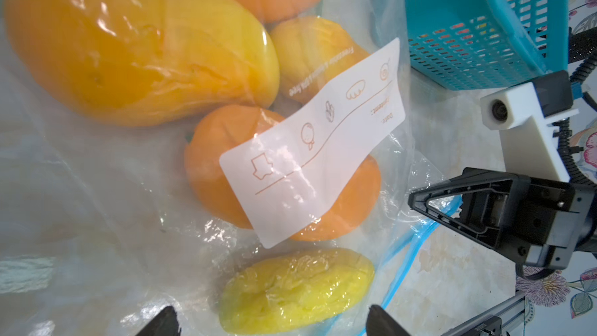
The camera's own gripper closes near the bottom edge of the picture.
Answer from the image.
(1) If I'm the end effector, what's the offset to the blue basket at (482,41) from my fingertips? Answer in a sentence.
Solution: It needs 7.2 in right, 4.3 in up and 6.6 in forward.
